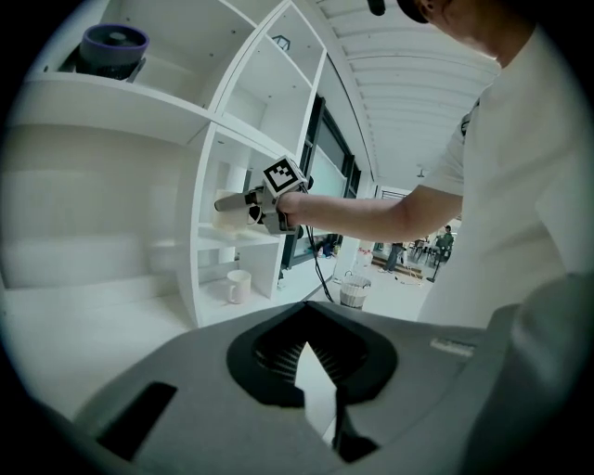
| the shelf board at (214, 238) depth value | 0.3 m |
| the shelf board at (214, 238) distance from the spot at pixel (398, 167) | 4.3 m |
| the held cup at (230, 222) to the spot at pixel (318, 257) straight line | 2.2 m |
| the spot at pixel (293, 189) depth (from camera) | 0.3 m |
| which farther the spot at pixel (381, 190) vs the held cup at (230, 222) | The spot at pixel (381, 190) |
